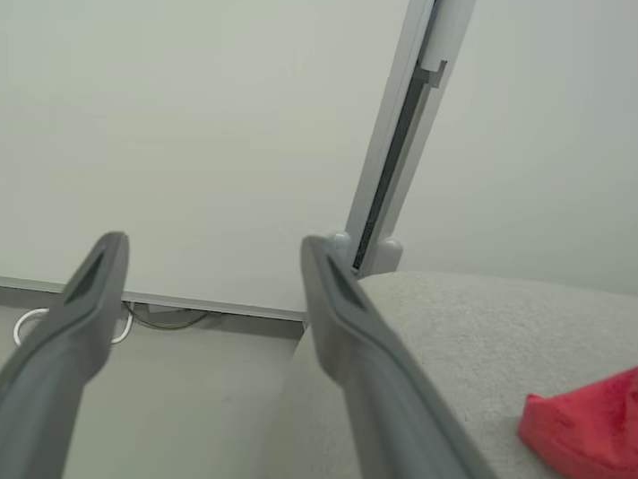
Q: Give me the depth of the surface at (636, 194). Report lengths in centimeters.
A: It's 72.7 centimeters away.
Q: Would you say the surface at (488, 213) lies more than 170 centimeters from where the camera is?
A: nope
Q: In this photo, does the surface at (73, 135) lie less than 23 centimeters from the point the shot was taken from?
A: nope
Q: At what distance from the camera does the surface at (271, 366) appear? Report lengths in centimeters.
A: It's roughly 73.7 centimeters from the lens.
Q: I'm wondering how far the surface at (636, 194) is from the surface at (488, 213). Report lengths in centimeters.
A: 21.0 centimeters
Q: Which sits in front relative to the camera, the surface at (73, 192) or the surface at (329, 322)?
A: The surface at (329, 322) is closer to the camera.
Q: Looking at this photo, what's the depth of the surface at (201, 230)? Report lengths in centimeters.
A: The surface at (201, 230) sits about 65.2 centimeters away.
